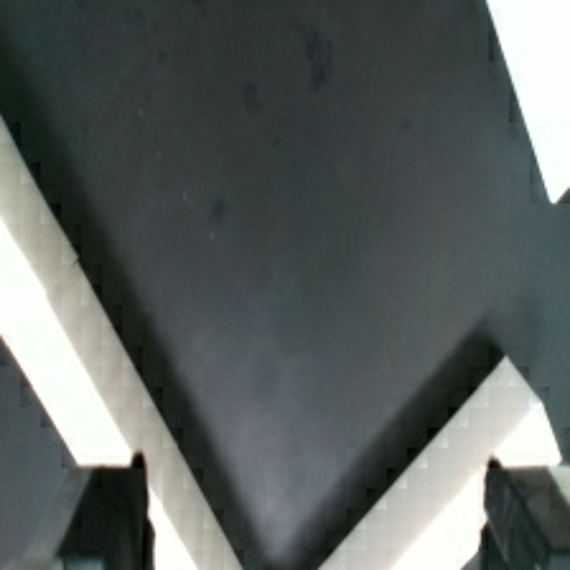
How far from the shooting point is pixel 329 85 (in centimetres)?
18.3

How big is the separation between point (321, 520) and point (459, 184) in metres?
0.122

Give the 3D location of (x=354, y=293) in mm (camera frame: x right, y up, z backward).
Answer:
(33, -4, -201)

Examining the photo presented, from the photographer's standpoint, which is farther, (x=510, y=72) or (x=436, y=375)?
(x=436, y=375)

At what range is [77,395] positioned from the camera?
0.174 m

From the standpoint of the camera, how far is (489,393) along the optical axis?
20.2cm

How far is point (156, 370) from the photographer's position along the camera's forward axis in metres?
0.203

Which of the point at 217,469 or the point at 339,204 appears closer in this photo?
the point at 339,204

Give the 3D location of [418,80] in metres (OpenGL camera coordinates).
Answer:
(0.059, 0.052, -0.184)

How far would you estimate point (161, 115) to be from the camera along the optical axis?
182mm

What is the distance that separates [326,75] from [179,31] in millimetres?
66

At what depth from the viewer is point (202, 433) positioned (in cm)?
21.0

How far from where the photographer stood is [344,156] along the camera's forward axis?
0.189m

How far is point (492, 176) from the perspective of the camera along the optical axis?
7.61 inches

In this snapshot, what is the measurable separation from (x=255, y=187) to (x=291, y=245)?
0.077 ft

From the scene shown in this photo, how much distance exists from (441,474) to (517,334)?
0.058 metres

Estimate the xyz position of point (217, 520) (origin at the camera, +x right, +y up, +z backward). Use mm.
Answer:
(-39, -73, -219)

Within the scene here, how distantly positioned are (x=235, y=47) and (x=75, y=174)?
81 mm

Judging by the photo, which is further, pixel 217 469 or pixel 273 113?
pixel 217 469

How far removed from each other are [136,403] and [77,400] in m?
0.026

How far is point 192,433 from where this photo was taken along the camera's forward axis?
210 mm
